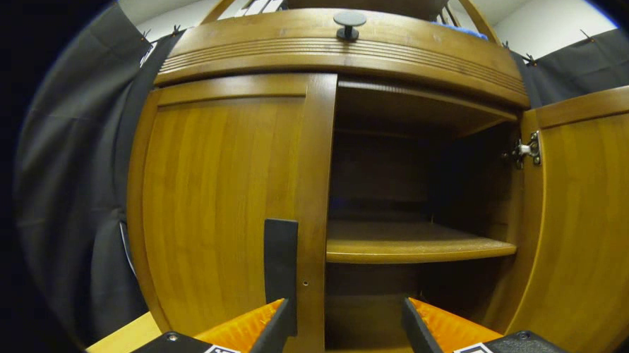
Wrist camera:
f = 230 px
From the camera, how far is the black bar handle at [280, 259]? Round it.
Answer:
18 cm
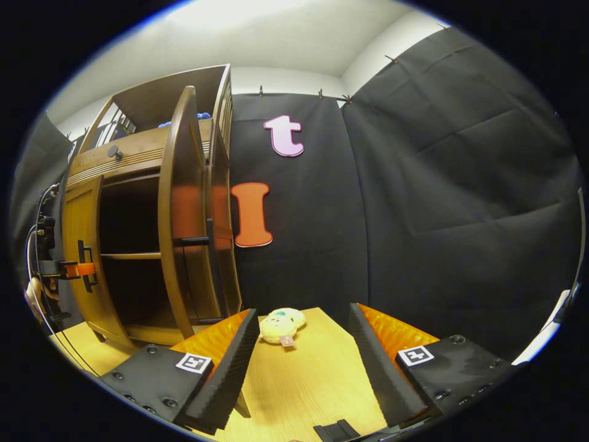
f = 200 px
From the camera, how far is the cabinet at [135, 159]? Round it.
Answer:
37 cm
